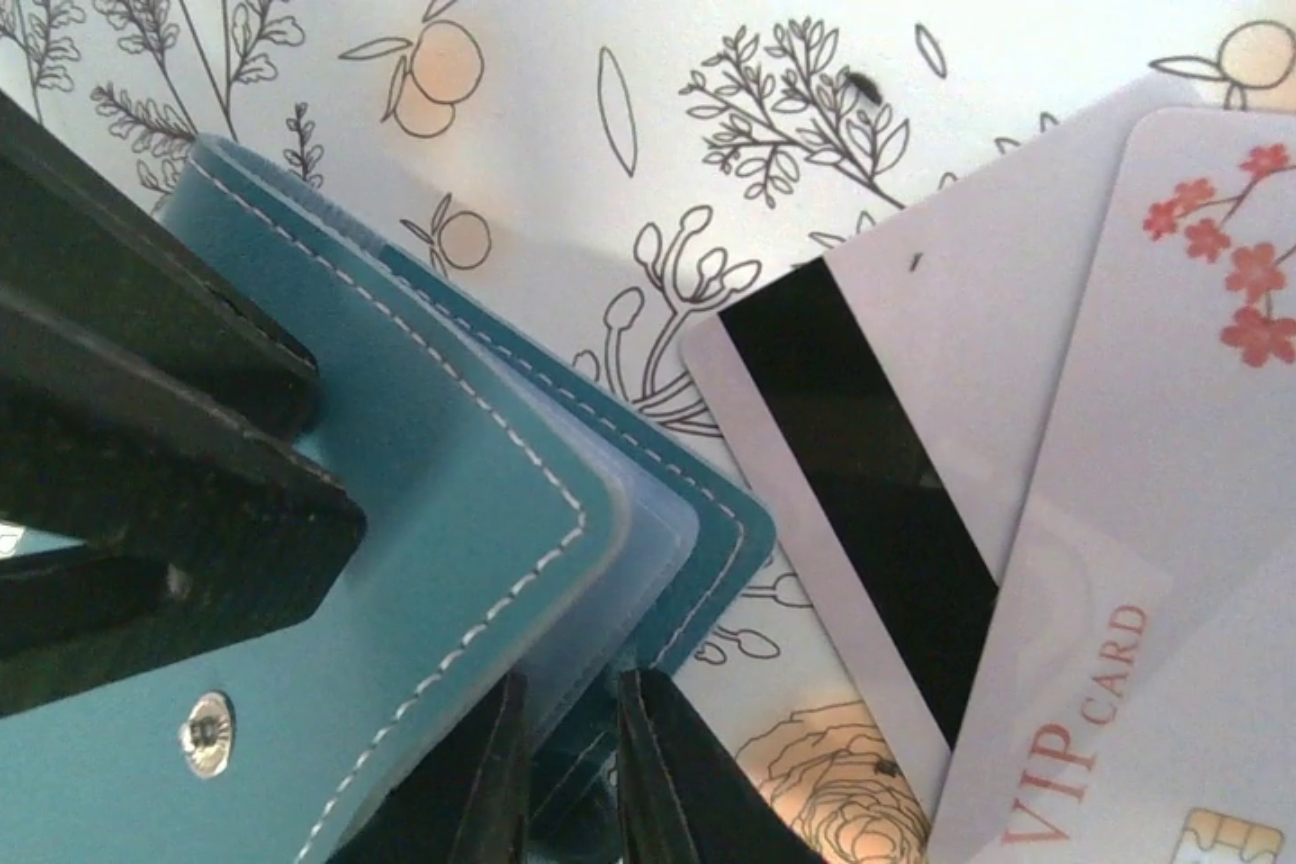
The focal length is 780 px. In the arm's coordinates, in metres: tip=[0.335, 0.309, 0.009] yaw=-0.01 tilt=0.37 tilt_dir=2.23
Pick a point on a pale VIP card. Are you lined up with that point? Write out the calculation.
Pale VIP card: at (1140, 755)
Spot straight below the gripper: (584, 713)
Gap right in the picture ≈ 0.062 m
Gap up in the picture ≈ 0.001 m
Picture right, in the arm's axes = (cos(yaw), sin(yaw)) = (cos(-0.01), sin(-0.01)) = (1.000, -0.010)
Picture up, in the arm's axes = (-sin(yaw), cos(yaw)) = (0.010, 1.000)
Move = gap right × picture right + gap up × picture up = 0.062 × (1.000, -0.010) + 0.001 × (0.010, 1.000) = (0.062, 0.000) m
New position = tip + move = (0.335, 0.309) + (0.062, 0.000) = (0.397, 0.309) m
Distance to move = √(0.062² + 0.000²) = 0.062 m
Lined up (within 0.02 m)? 0.062 ≥ 0.02, so no
